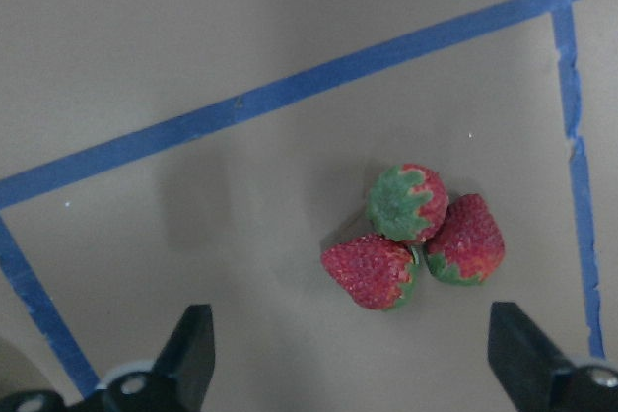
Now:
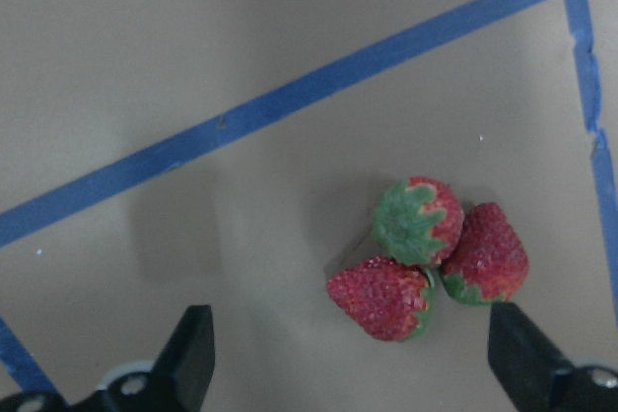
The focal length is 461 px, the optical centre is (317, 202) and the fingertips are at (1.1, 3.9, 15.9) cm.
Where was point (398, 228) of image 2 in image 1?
[389, 206]
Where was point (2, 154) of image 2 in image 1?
[44, 114]
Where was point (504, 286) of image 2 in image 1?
[480, 267]
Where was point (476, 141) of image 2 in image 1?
[465, 138]
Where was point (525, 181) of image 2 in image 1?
[508, 178]
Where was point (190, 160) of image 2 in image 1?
[209, 133]
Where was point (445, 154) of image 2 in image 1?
[436, 147]
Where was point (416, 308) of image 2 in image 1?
[400, 279]
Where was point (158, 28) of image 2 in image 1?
[191, 14]
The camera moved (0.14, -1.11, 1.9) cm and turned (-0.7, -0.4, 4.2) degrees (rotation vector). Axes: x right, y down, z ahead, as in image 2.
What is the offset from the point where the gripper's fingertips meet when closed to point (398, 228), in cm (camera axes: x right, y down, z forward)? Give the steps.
In image 1: (389, 206)
Lens distortion: small
Corrected for the turn = (389, 206) rotated by (0.7, 0.4, -4.2) degrees = (392, 195)
Disparity in y = 195 − 228 = -33 px
Pixels from centre = 195 − 202 = -7 px
Depth = (focal length × move down − pixels from centre × move ahead) ÷ disparity = (461 × (-1.11) − (-7) × 1.9) ÷ (-33) = (-511.71 − (-13.3)) ÷ (-33) = -498.41 ÷ (-33) = 15.1 cm
Right of the camera = (x − centre x) × depth ÷ focal length = (398 − 317) × 15.1 ÷ 461 = 2.7 cm
Down from the camera = (y − centre y) × depth ÷ focal length = (228 − 202) × 15.1 ÷ 461 = 0.9 cm
Offset = (right, down, depth) − fingertips = (2.7, 0.9, 15.1) − (1.1, 3.9, 15.9) = (1.6, -3.0, -0.8) cm
Is that point where the fingertips would close? no
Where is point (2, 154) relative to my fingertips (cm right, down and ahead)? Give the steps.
In image 1: (44, 114)
Lens distortion: small
Corrected for the turn = (44, 114) rotated by (0.7, 0.4, -4.2) degrees = (42, 129)
Disparity in x = 42 − 2 = 40 px
Pixels from centre = 42 − 317 = -275 px
Depth = (focal length × move right − pixels from centre × move ahead) ÷ disparity = (461 × 0.14 − (-275) × 1.9) ÷ 40 = (64.54 − (-522.5)) ÷ 40 = 587.04 ÷ 40 = 14.7 cm
Right of the camera = (x − centre x) × depth ÷ focal length = (2 − 317) × 14.7 ÷ 461 = -10.0 cm
Down from the camera = (y − centre y) × depth ÷ focal length = (154 − 202) × 14.7 ÷ 461 = -1.5 cm
Offset = (right, down, depth) − fingertips = (-10.0, -1.5, 14.7) − (1.1, 3.9, 15.9) = (-11.1, -5.4, -1.2) cm
Is that point where the fingertips would close? no
